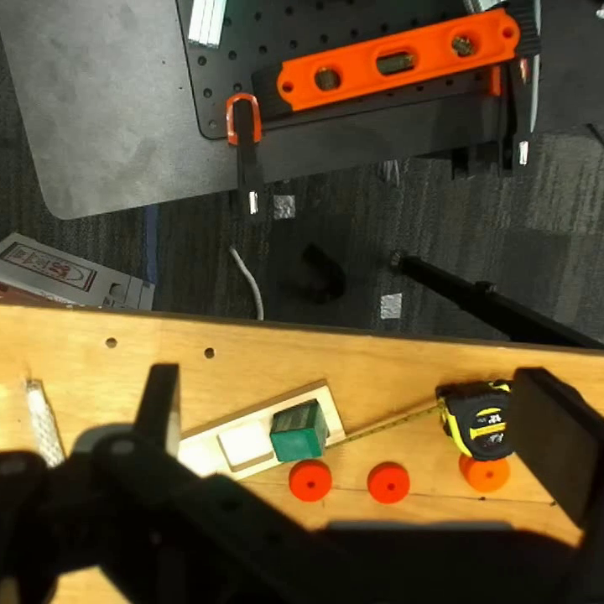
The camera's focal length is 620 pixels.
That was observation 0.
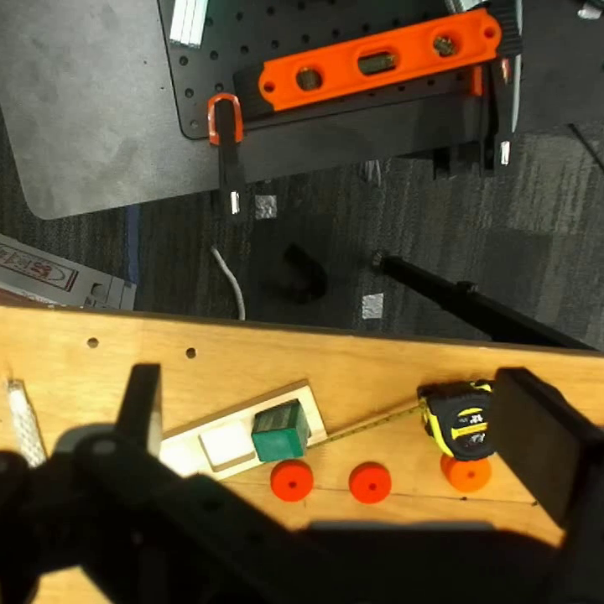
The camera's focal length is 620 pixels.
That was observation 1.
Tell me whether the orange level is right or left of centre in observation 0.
right
